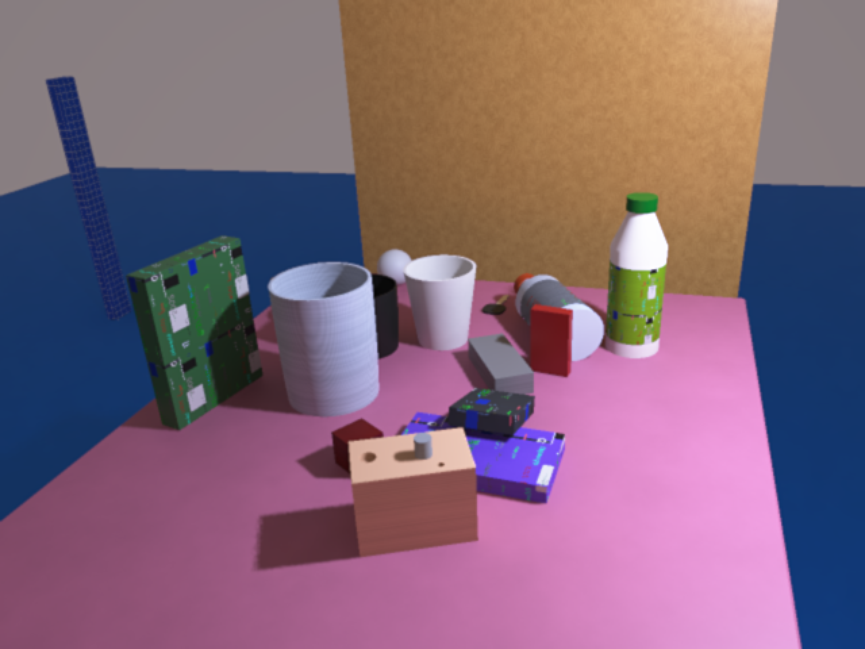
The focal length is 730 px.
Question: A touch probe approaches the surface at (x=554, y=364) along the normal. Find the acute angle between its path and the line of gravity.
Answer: 90°

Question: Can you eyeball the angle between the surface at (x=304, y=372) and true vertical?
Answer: 2°

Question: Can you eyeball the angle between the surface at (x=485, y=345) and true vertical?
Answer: 90°

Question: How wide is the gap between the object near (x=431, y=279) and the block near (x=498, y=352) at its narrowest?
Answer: 0.02m

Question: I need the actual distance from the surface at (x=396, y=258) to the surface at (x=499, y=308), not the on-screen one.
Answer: 0.16m

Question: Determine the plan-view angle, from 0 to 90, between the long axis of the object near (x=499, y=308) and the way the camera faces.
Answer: 28°

